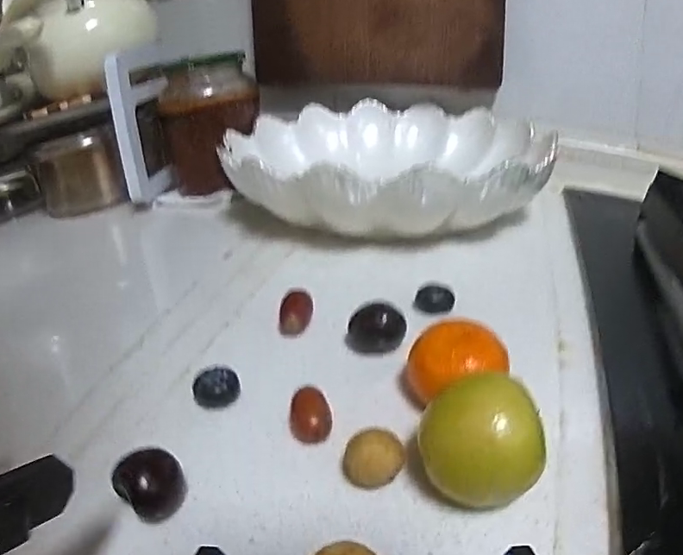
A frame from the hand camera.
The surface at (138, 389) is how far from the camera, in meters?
I'd say 0.259 m.

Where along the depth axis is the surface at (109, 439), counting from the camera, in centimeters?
Roughly 22.6 cm from the viewpoint.

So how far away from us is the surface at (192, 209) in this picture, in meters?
Looks like 0.509 m.

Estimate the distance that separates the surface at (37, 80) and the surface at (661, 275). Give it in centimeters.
Best guess: 62.7 cm.

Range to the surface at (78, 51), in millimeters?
It's about 484 mm away.

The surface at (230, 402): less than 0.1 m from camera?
No

